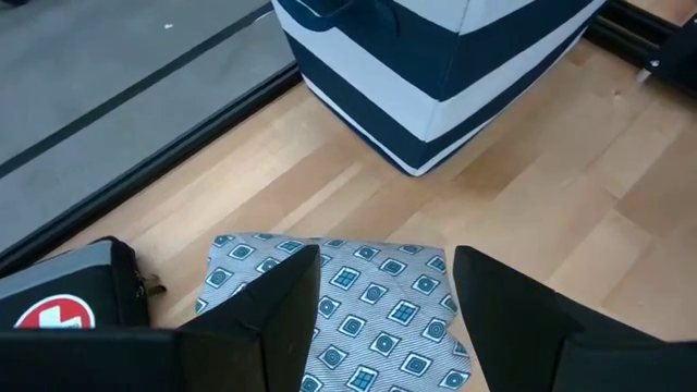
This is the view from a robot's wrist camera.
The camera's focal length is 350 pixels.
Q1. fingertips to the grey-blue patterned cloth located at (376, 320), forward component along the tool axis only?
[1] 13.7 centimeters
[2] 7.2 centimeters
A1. 1

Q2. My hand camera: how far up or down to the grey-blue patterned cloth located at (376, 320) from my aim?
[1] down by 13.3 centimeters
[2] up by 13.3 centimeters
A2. 1

